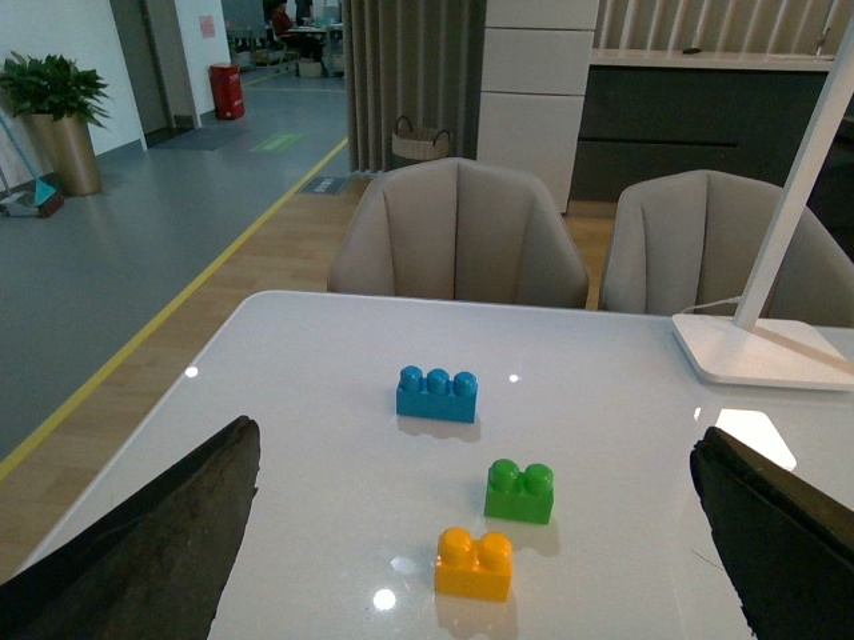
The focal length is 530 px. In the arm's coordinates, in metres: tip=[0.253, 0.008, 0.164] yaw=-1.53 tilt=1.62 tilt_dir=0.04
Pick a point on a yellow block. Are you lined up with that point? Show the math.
Yellow block: pixel (474, 562)
Where the gripper would land, going straight down: below the image
Offset right in the image ≈ 0.039 m
Offset up in the image ≈ 0.215 m
Image right, in the arm's axes = (cos(yaw), sin(yaw)) = (cos(-1.53), sin(-1.53)) = (0.041, -0.999)
Image up, in the arm's axes = (-sin(yaw), cos(yaw)) = (0.999, 0.041)
Move = offset right · image right + offset up · image up = 0.039 · (0.041, -0.999) + 0.215 · (0.999, 0.041) = (0.216, -0.030) m
Goal = tip + move = (0.253, 0.008) + (0.216, -0.030) = (0.469, -0.022) m
Length of the move = √(0.216² + (-0.030)²) = 0.218 m
Lined up (within 0.02 m)? 0.218 ≥ 0.02, so no
